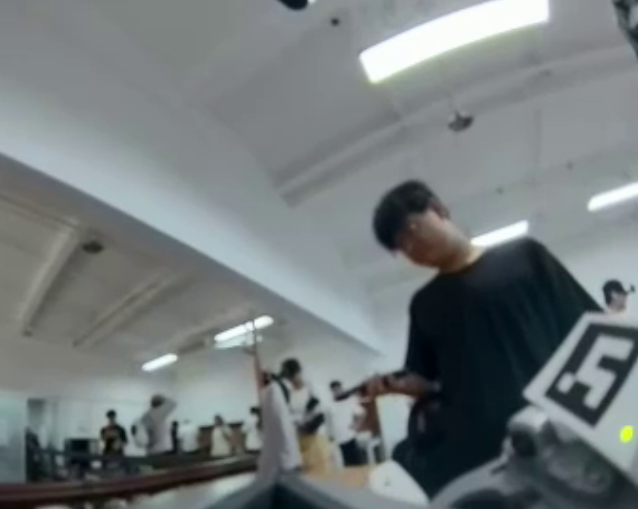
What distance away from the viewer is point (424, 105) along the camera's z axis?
2705 mm

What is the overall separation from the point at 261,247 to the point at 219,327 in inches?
125.32

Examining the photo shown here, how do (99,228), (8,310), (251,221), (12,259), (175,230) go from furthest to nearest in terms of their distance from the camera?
(8,310)
(12,259)
(251,221)
(175,230)
(99,228)

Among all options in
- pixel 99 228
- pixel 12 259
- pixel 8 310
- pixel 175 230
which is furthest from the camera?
pixel 8 310

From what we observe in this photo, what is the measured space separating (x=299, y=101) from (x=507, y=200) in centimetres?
318.8

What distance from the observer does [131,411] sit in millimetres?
4179

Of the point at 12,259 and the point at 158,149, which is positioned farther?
the point at 12,259

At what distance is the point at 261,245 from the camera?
7.267 ft

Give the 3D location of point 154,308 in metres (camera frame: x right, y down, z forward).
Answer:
(-2.681, 0.785, 4.139)

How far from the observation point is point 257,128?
263.8 cm

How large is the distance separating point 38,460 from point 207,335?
3.972 meters

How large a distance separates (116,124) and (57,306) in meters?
4.122

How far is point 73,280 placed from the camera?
3.212 metres

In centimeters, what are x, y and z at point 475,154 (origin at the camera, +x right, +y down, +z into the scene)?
(178.2, -119.6, 322.7)

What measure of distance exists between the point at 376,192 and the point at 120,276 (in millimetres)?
3589

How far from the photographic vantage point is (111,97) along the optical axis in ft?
4.539

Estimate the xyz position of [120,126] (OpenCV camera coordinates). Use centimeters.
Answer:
(-104.1, -77.4, 136.4)

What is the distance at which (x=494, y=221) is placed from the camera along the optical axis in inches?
167.72

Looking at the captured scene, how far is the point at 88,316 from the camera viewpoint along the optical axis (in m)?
3.955

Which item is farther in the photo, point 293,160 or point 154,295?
point 154,295

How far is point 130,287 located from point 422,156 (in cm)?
425.7

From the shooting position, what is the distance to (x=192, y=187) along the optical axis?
1.726m
